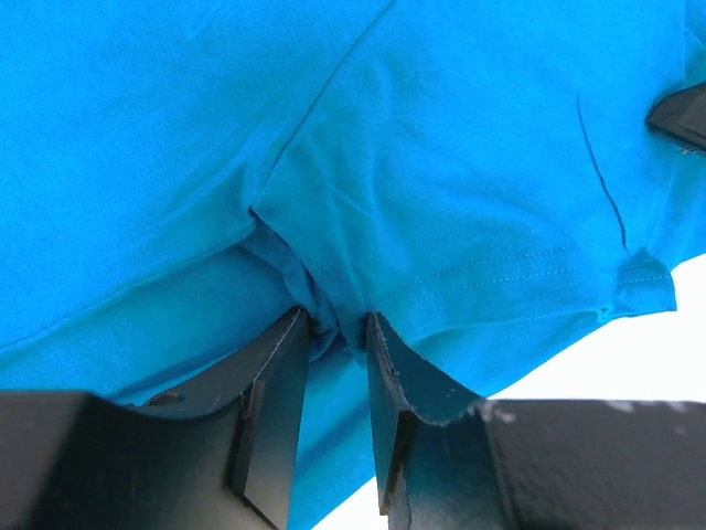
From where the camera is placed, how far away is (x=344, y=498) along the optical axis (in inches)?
6.86

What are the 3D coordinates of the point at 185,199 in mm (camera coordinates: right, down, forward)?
(-46, -20, 122)

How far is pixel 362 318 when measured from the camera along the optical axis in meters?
0.15

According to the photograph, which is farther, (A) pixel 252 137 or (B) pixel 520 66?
(B) pixel 520 66

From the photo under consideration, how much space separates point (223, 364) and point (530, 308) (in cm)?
13.6

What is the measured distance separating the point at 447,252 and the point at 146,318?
0.351 ft

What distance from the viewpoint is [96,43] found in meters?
0.11

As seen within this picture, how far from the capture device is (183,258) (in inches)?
4.93

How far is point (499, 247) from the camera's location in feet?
0.57

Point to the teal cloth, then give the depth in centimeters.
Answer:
[419, 166], 15.1 centimeters

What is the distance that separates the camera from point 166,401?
0.07m

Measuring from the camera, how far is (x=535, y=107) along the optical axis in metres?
0.16

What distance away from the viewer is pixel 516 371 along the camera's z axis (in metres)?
0.20

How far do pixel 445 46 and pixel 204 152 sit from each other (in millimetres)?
86

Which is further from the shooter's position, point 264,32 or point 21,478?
point 264,32

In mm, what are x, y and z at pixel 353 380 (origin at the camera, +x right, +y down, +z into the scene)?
(1, 42, 166)

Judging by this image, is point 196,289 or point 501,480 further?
point 196,289

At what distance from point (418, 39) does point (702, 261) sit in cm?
20.2
